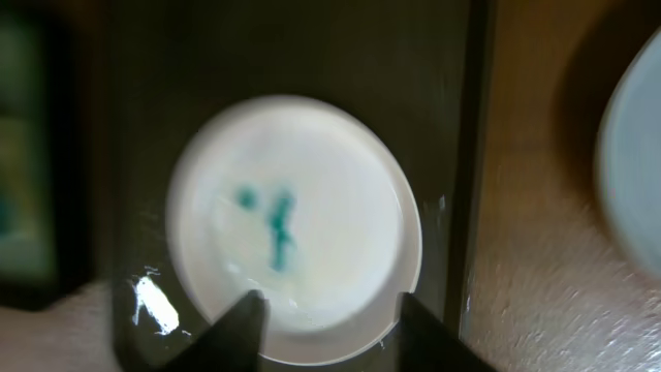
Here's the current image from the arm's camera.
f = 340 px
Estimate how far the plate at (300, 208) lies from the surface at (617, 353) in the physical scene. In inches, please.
9 inches
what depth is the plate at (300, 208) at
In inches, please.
10 inches
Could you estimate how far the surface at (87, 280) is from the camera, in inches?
13 inches
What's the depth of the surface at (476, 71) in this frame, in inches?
8 inches
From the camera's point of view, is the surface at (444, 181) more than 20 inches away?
no
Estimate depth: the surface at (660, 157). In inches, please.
7 inches
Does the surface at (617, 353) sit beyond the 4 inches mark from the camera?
yes
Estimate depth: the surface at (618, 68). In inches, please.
8 inches
